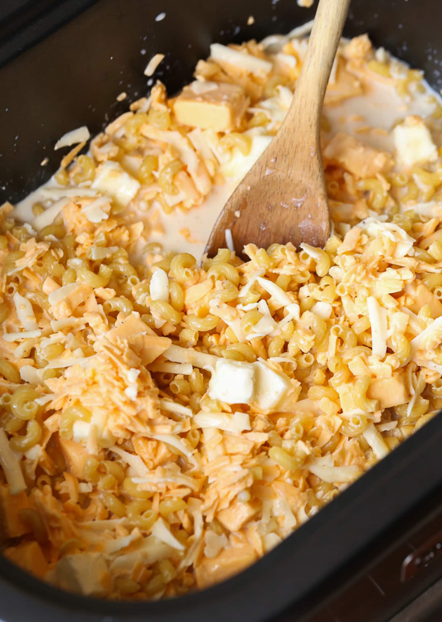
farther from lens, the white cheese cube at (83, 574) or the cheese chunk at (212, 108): cheese chunk
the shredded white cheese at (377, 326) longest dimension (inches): 1.2
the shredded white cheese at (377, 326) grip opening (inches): 0.3
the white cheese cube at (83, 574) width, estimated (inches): 1.0
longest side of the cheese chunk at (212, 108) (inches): 1.7
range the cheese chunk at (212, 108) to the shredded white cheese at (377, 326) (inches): 6.5
